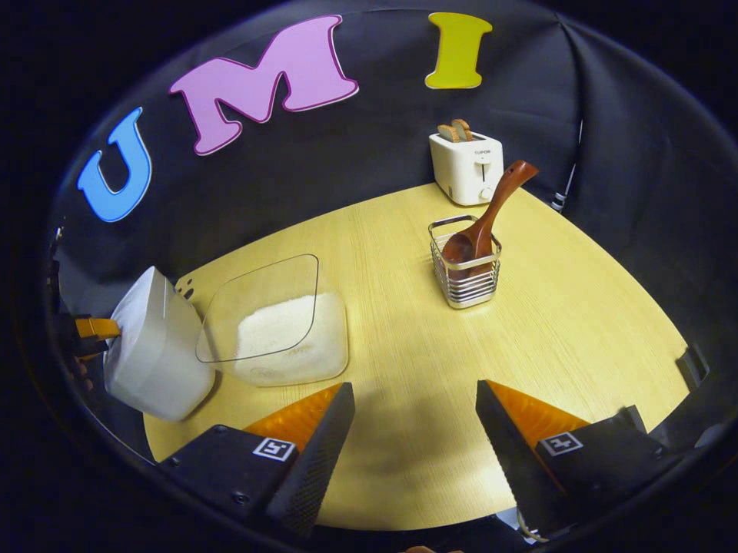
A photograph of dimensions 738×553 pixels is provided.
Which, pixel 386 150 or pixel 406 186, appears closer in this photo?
pixel 386 150

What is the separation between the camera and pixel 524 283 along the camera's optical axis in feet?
1.024

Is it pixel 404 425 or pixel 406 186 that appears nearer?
pixel 404 425

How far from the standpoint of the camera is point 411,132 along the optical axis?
0.484 m

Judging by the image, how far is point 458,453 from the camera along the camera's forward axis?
0.583 feet

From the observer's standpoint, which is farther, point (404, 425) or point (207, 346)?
point (207, 346)

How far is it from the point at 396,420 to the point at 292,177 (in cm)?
56.6

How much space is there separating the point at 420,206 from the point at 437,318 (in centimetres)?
35.0

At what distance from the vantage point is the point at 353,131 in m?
0.455

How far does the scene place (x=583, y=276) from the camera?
0.277 meters

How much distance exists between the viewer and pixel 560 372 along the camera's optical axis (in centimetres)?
19.9

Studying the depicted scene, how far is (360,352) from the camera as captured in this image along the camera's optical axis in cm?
31.5

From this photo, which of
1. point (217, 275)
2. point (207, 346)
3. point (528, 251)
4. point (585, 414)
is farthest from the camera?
point (217, 275)

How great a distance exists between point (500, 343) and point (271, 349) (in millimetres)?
314

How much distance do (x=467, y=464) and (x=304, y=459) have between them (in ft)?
0.683

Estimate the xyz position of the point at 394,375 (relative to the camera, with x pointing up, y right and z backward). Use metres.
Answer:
(-0.136, 0.028, -0.274)

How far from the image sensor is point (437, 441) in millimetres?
197

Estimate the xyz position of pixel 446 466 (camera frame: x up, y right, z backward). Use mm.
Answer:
(-221, 69, -170)

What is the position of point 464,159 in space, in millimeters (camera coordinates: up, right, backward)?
(262, 176, -403)

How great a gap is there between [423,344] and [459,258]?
13.2cm

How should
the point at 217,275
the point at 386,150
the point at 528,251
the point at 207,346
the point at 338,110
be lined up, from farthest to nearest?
the point at 217,275, the point at 386,150, the point at 338,110, the point at 528,251, the point at 207,346

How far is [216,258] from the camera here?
0.651 meters

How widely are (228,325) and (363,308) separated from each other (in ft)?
0.727
